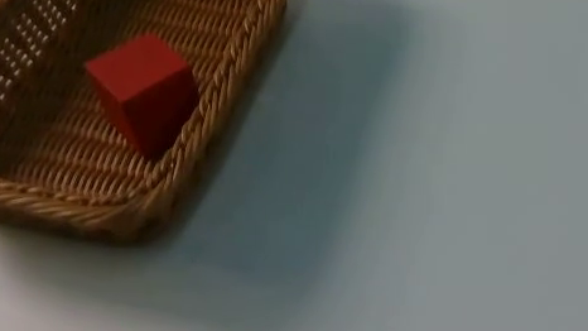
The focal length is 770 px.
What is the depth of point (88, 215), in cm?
43.1
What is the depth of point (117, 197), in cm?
44.0
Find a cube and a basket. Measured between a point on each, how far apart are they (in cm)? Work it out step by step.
Cube: pixel (143, 91), depth ≈ 48.6 cm
Basket: pixel (242, 51), depth ≈ 51.5 cm
Gap across the image ≈ 6.6 cm
Depth gap = 51.5 - 48.6 = 2.9 cm
Distance = √(gap across the image² + depth gap²) = √(6.6² + 2.9²) = 7.2 cm
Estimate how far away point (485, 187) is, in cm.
49.8
